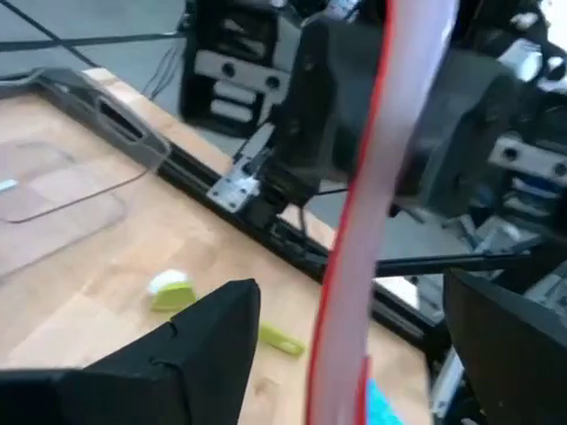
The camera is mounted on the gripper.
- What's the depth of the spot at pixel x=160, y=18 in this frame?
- The distance from the camera to the spot at pixel x=160, y=18 is 372 centimeters.
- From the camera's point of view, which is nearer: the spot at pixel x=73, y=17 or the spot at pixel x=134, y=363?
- In this photo, of the spot at pixel x=73, y=17 and the spot at pixel x=134, y=363, the one closer to the camera is the spot at pixel x=134, y=363.
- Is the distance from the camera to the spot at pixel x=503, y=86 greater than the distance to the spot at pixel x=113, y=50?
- No.
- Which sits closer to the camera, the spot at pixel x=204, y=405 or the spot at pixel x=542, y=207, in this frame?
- In the comparison between the spot at pixel x=204, y=405 and the spot at pixel x=542, y=207, the closer to the camera is the spot at pixel x=204, y=405.
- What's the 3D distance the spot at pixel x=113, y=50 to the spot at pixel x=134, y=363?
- The spot at pixel x=134, y=363 lies at a distance from the spot at pixel x=113, y=50 of about 315 centimeters.
